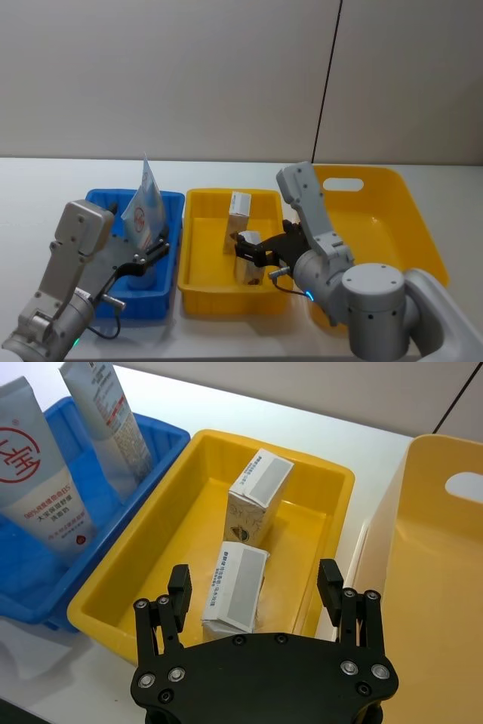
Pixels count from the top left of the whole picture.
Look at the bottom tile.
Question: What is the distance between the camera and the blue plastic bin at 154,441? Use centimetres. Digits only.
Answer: 34.9

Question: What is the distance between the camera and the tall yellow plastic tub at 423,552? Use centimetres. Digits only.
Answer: 33.8

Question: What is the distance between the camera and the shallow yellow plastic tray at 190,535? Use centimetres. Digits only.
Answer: 34.0

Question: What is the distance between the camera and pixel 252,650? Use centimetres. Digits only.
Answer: 11.5

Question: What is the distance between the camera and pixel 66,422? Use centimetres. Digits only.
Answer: 36.2

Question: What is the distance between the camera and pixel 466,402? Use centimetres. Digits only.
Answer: 38.8

